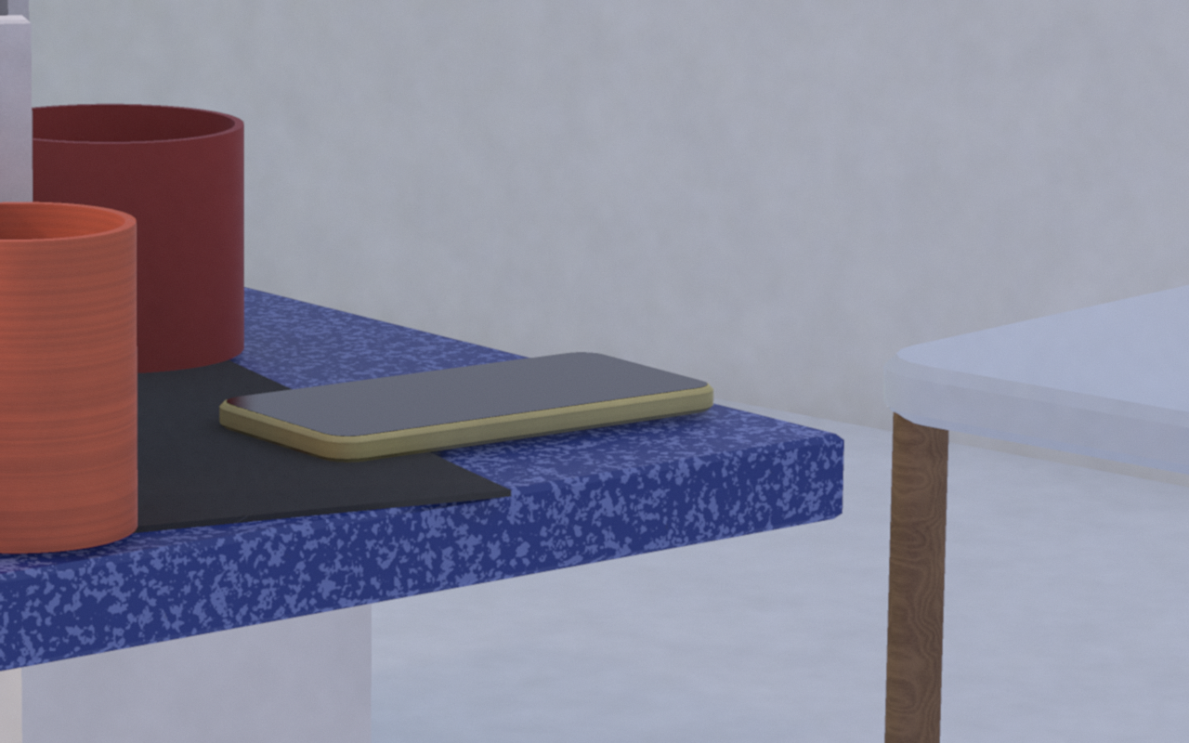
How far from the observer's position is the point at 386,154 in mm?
4910

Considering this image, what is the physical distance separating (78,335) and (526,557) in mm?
180

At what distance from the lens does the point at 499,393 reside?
1611 millimetres

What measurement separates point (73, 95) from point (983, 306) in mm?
1176

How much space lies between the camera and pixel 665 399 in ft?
5.30

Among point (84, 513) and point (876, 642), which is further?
point (876, 642)

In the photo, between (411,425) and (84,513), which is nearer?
(84,513)

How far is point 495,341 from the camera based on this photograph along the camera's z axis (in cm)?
484.8

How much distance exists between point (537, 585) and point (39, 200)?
229.6 cm

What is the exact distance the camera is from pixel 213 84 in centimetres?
505.7

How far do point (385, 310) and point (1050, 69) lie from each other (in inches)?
33.69

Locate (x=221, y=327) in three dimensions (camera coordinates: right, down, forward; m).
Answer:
(-0.125, -0.015, 1.694)

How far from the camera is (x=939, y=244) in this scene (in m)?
4.47

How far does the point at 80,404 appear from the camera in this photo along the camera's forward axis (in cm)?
142.1

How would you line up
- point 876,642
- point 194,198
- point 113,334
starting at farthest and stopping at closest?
1. point 876,642
2. point 194,198
3. point 113,334

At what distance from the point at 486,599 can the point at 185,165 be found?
2.25 metres

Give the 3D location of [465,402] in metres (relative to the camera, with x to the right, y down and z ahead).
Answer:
(-0.041, 0.010, 1.596)

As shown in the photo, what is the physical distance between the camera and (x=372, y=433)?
1548 millimetres

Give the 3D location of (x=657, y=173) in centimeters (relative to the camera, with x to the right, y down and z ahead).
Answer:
(5.8, -18.4, 468.1)

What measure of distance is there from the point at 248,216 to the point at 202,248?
337.7 cm

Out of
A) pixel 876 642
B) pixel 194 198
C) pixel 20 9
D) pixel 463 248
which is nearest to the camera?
pixel 20 9

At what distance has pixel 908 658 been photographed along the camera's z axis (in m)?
2.51

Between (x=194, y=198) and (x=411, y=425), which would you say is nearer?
(x=411, y=425)
